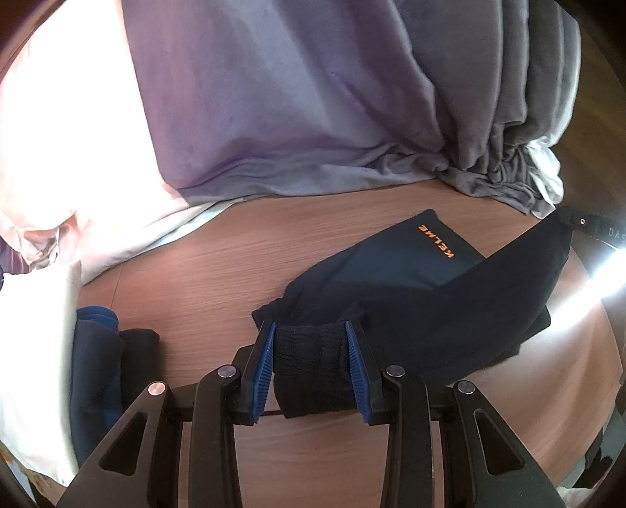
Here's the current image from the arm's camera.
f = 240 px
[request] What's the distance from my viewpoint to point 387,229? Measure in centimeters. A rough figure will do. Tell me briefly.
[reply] The z-distance from the camera to point 387,229 is 34 cm.
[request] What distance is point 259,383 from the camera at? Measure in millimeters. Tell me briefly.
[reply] The range from the camera to point 259,383 is 74 mm.
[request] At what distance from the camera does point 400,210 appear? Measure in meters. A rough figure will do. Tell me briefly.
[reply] From the viewpoint of this photo, point 400,210 is 0.37 m away.
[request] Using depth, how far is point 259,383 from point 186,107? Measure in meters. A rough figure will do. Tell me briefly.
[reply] The Euclidean distance from point 259,383 to point 186,107 measures 0.33 m.
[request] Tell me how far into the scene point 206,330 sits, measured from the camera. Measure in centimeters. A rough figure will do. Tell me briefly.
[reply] Measured from the camera, point 206,330 is 27 cm away.
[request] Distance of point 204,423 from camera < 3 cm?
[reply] No
